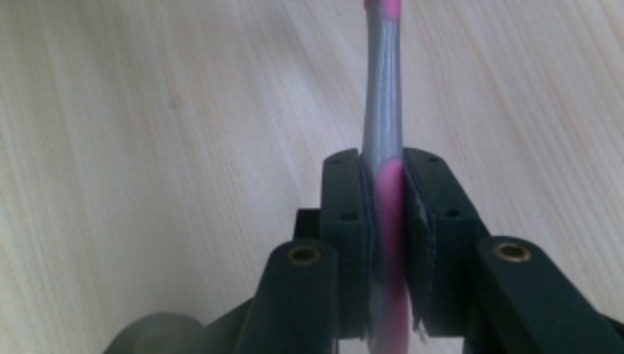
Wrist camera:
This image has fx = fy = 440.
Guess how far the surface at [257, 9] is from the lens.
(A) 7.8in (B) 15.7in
(A) 7.8in

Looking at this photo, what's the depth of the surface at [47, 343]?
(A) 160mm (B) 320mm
(A) 160mm

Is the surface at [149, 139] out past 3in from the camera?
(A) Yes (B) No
(A) Yes

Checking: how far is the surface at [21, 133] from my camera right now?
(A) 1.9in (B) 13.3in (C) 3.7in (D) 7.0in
(D) 7.0in

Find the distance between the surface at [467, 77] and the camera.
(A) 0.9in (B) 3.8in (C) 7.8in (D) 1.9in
(C) 7.8in

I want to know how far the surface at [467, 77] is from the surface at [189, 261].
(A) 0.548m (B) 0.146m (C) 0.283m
(B) 0.146m

